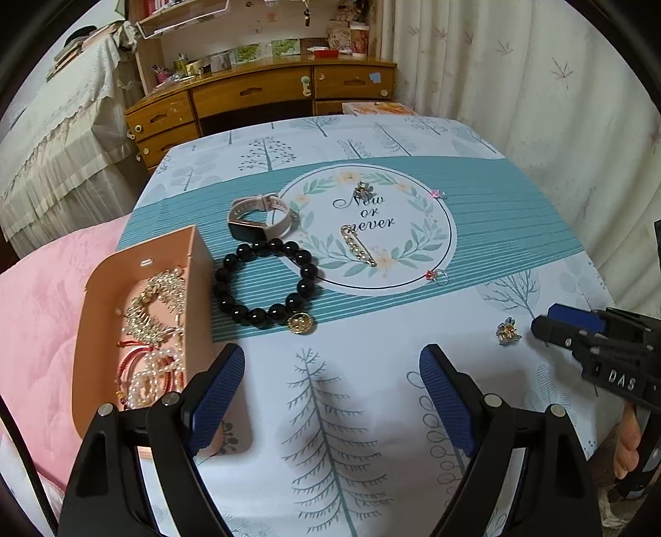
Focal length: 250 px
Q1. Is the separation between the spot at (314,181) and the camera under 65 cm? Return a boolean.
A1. true

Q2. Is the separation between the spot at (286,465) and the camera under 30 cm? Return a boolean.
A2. true

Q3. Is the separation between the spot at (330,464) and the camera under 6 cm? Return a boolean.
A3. false

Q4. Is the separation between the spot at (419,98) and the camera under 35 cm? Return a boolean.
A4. false

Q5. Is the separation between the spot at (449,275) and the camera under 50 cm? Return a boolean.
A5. true

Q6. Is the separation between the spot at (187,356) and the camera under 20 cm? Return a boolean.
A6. true

